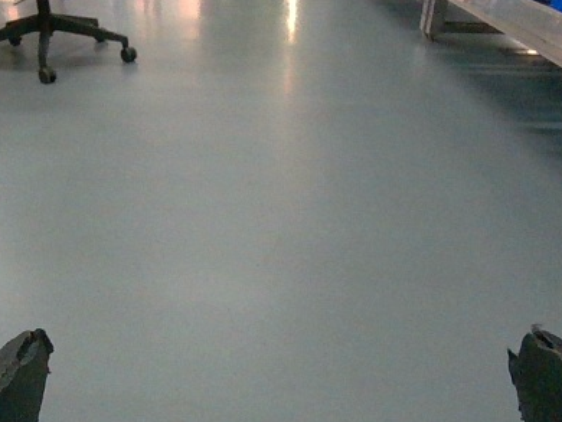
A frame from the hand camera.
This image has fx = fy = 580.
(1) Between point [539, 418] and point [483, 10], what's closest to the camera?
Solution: Point [539, 418].
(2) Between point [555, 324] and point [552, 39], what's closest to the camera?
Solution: Point [555, 324].
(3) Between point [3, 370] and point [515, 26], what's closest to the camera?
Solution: Point [3, 370].
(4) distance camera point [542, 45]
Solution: Roughly 149 cm.
